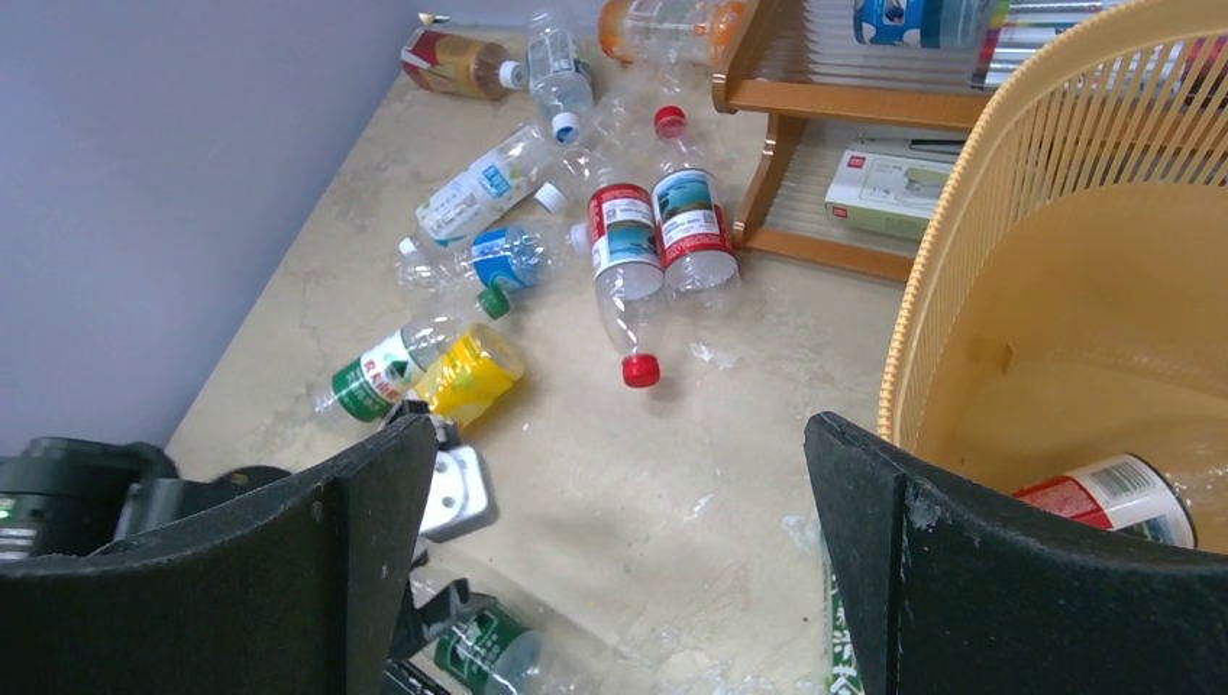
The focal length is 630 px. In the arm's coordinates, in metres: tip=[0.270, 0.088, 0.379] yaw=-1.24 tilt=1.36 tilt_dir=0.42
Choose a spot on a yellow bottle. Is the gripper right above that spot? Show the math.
Yellow bottle: pixel (475, 372)
Going straight down, the gripper lands at: (817, 576)
Offset right in the image ≈ -0.267 m
Offset up in the image ≈ 0.178 m
Image right, in the arm's axes = (cos(yaw), sin(yaw)) = (cos(-1.24), sin(-1.24)) = (0.325, -0.946)
Image up, in the arm's axes = (-sin(yaw), cos(yaw)) = (0.946, 0.325)
Move = offset right × image right + offset up × image up = -0.267 × (0.325, -0.946) + 0.178 × (0.946, 0.325) = (0.082, 0.310) m
New position = tip + move = (0.270, 0.088) + (0.082, 0.310) = (0.352, 0.398) m
Length of the move = √(0.082² + 0.310²) = 0.321 m
Lined up (within 0.02 m)? 0.321 ≥ 0.02, so no
